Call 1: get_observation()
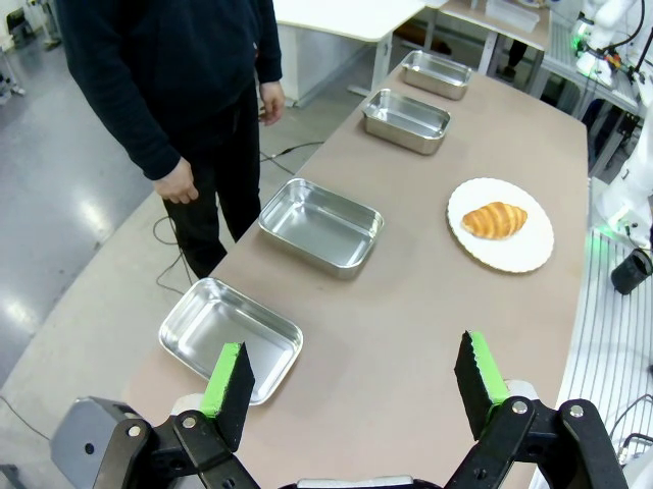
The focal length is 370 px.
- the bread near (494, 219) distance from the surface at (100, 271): 1732 mm
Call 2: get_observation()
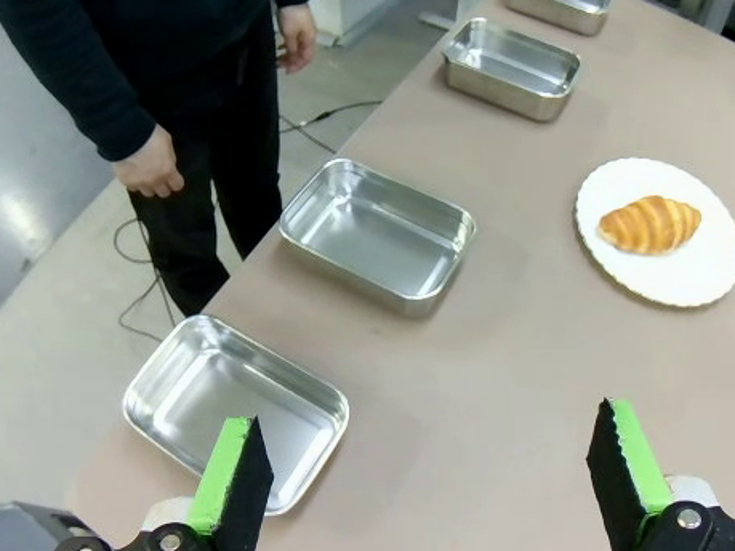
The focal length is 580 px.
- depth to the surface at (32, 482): 1340 mm
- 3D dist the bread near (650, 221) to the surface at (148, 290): 1440 mm
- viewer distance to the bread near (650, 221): 613 mm
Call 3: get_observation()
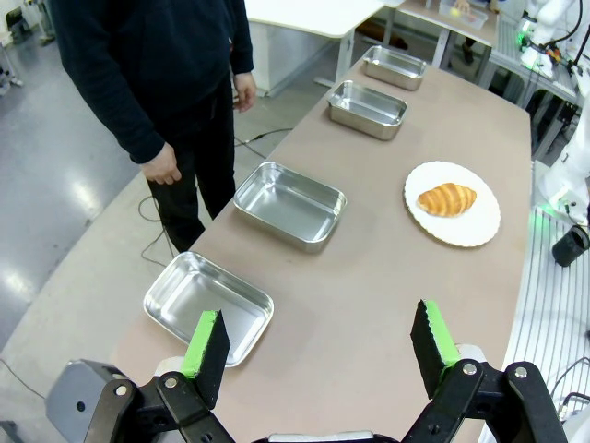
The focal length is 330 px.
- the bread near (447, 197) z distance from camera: 624 mm
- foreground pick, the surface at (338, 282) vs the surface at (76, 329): the surface at (338, 282)
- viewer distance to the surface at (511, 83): 1826 mm
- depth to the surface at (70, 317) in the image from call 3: 1377 mm
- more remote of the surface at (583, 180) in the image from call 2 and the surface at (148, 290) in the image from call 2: the surface at (148, 290) in the image from call 2
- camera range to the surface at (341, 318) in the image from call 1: 556 mm
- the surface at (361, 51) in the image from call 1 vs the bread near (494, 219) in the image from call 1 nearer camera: the bread near (494, 219) in the image from call 1
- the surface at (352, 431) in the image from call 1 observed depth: 461 mm
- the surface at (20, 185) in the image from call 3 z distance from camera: 1828 mm
